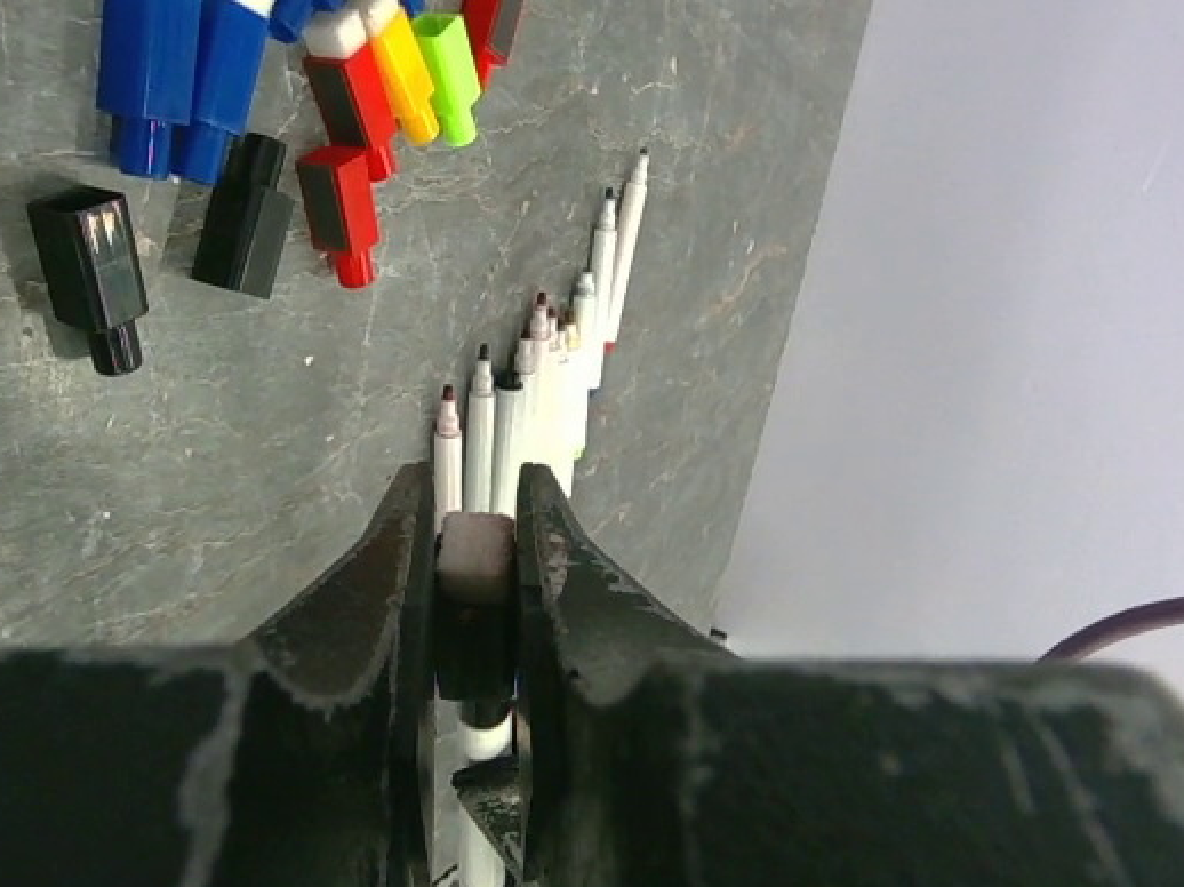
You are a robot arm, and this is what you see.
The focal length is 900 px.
Prompt: Of the two, the black cap at (245, 222) and the white pen at (632, 204), which one is farther back?
Response: white pen

Prompt: I'm wondering how far the black cap at (245, 222) is from the white pen at (632, 204). [inches] Round it. Digits only.
Response: 9

Prompt: What is the distance between the camera and the white-barrelled pen at (449, 428) (inches)? Round it. Digits only.
Response: 11

